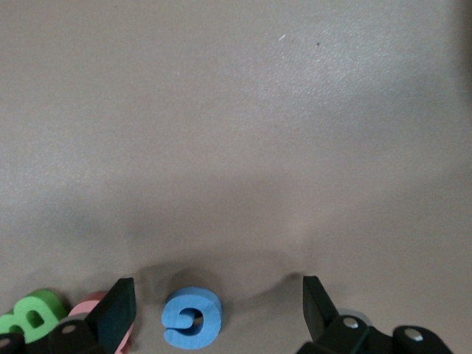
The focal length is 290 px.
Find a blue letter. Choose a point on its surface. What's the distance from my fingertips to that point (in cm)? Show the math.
Where the fingertips would meet: at (218, 282), depth ≈ 16.4 cm
Blue letter: at (192, 316), depth ≈ 14.9 cm
Forward = object depth - fingertip depth = 14.9 - 16.4 = -1.5 cm
Right of the fingertips ≈ -1.3 cm
Down from the fingertips ≈ 1.3 cm
Total distance = √(forward² + right² + down²) = √((-1.5)² + (-1.3)² + 1.3²) = 2.4 cm
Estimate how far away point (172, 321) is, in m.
0.15
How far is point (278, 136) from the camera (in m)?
0.15
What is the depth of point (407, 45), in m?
0.14
